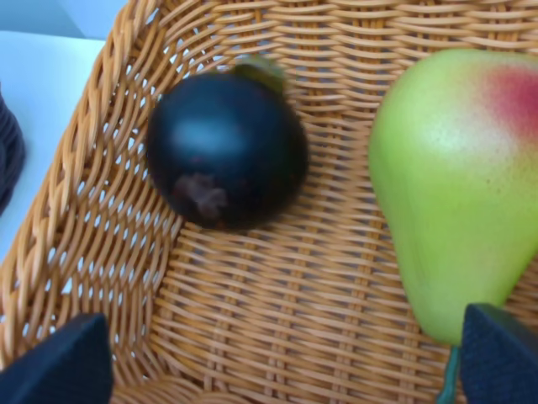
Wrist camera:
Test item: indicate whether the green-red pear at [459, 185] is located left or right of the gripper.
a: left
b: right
b: right
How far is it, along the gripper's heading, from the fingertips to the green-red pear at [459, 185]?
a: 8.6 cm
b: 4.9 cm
b: 4.9 cm
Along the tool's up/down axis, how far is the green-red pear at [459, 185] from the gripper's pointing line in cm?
Up 1.7 cm
